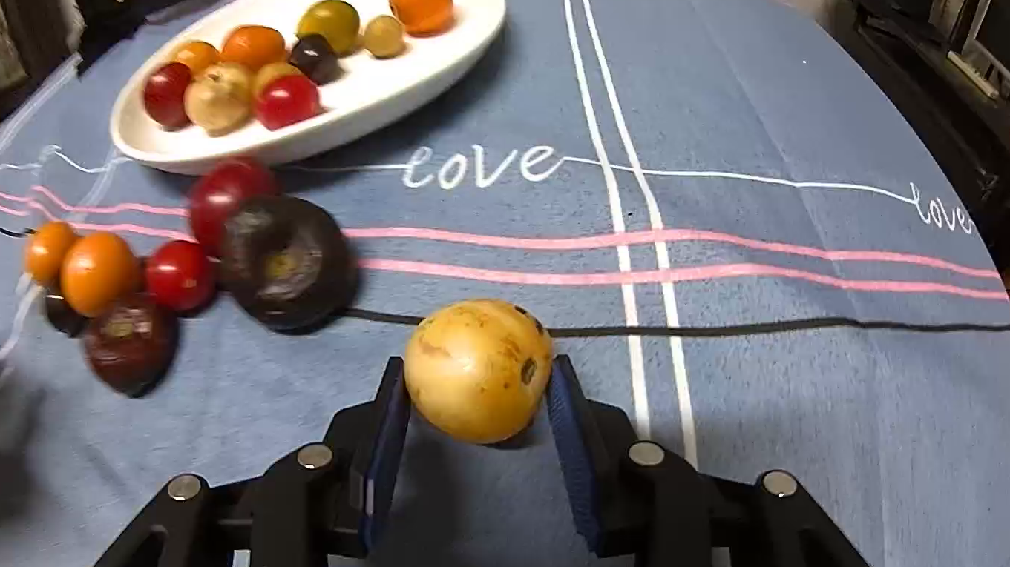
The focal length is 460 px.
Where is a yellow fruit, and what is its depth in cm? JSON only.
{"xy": [476, 370], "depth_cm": 10.0}
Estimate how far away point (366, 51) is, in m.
0.261
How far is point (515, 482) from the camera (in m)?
0.114
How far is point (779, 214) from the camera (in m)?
0.153
